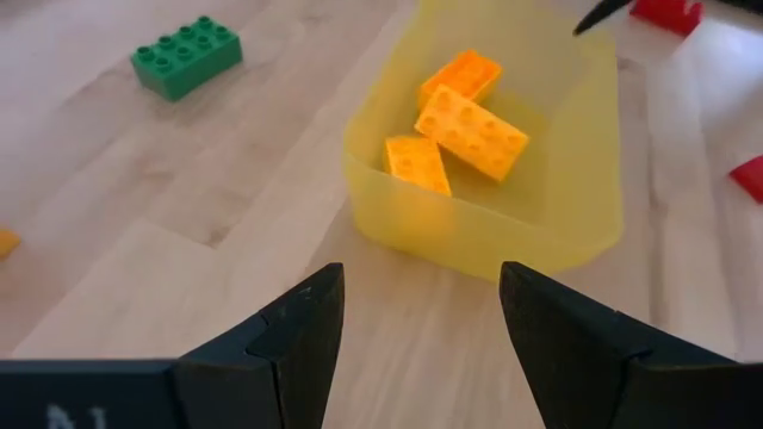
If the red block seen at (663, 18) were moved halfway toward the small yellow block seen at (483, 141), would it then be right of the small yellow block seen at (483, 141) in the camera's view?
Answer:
Yes
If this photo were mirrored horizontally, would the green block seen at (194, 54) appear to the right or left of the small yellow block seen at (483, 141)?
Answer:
Right
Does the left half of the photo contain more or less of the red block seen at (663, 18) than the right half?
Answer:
Less
